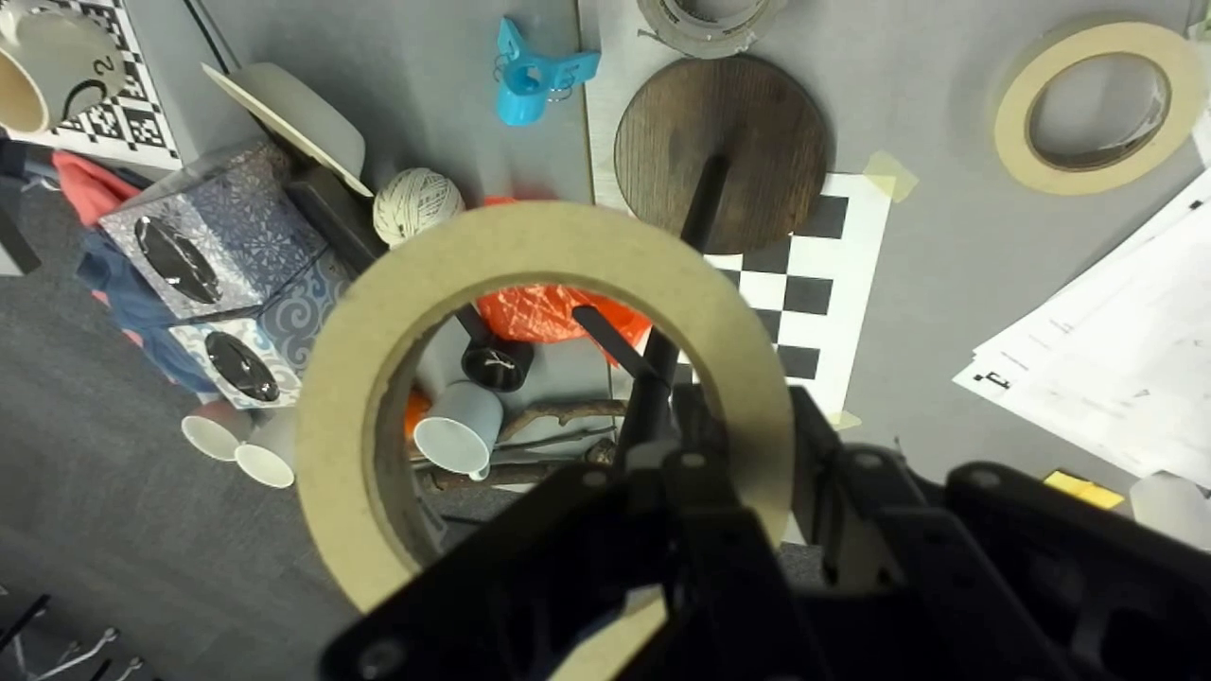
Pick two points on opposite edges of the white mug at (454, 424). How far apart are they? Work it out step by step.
Real span ≈ 8.3 cm
Edges: (426, 414), (496, 439)
Apparent span = √((496 - 426)² + (439 - 414)²) = 74 px
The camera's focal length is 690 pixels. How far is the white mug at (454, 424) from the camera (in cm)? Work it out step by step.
Depth = focal length × real span / apparent span = 690 × 8.3 / 74 = 77.4 cm
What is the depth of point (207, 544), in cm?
303.3
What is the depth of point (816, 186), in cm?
55.6
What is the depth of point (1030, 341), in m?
0.607
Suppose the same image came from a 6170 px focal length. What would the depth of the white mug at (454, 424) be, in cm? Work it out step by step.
Depth = focal length × real span / apparent span = 6170 × 8.3 / 74 = 692.0 cm
